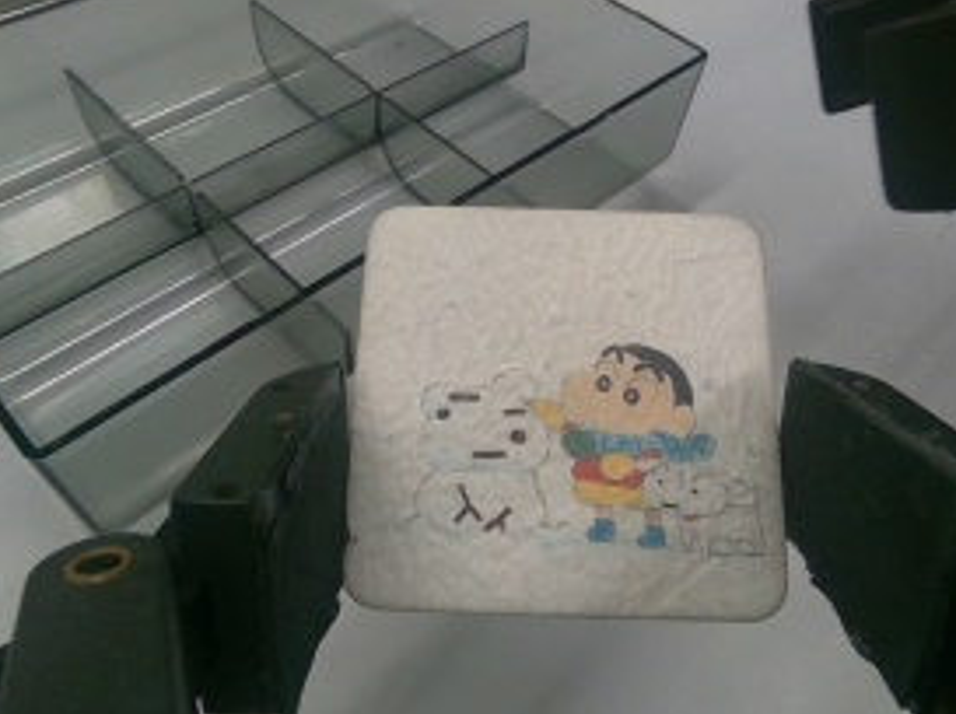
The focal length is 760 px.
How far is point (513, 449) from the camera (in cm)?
9.1
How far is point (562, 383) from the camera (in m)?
0.09
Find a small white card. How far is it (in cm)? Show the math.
Location: (565, 477)
Edge pixels: (565, 614), (577, 212)
Apparent span = sqrt((577 - 565)^2 + (614 - 212)^2) = 402 px
Actual span: about 5.1 cm
Depth = focal length * actual span / apparent span = 760 * 5.1 / 402 = 9.6 cm
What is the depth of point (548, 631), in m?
0.15
